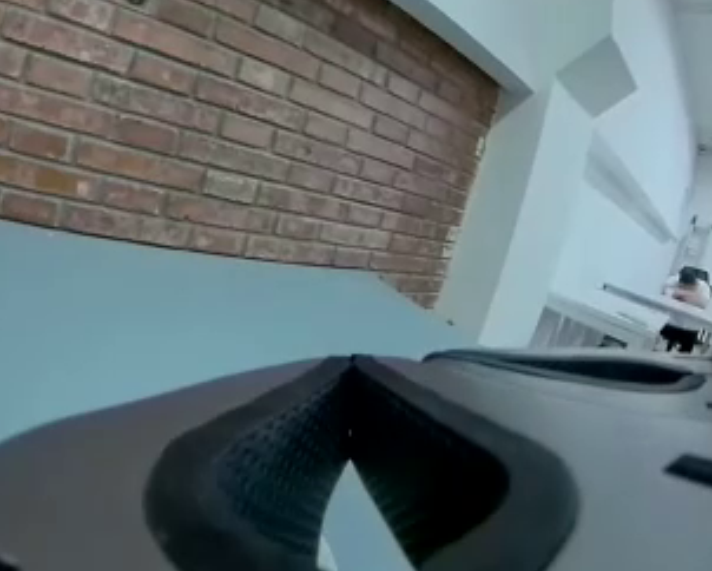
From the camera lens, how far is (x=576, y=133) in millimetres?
1010

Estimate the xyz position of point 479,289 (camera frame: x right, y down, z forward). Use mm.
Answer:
(375, 20, 1069)

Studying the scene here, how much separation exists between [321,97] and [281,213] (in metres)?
0.266

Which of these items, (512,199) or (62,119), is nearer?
(62,119)

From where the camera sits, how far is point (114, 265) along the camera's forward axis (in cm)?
49.4

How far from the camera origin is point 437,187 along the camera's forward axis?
38.80 inches

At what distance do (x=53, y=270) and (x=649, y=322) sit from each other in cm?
191.0

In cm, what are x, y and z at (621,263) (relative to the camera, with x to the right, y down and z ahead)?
(209.0, -7.4, 247.7)

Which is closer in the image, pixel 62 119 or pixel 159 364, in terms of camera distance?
pixel 159 364

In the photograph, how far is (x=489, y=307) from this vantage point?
3.430 feet

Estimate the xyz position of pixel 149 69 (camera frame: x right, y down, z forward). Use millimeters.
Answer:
(-358, -349, 474)

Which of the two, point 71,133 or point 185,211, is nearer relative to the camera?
point 71,133

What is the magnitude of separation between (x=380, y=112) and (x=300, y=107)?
0.707ft

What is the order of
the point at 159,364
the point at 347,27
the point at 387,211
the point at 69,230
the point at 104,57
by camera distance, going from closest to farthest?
the point at 159,364 < the point at 104,57 < the point at 69,230 < the point at 347,27 < the point at 387,211

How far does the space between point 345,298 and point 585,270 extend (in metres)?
1.933

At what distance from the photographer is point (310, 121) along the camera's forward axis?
68.4cm

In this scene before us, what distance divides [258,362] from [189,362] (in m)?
0.080

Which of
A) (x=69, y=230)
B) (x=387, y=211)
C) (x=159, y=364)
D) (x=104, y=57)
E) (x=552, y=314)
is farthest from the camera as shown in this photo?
(x=552, y=314)

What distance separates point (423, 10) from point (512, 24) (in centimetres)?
31.4

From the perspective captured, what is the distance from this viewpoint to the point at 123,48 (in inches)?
17.03

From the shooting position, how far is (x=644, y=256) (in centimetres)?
296.8

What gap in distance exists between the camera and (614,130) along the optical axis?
1342 millimetres

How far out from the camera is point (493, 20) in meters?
0.690
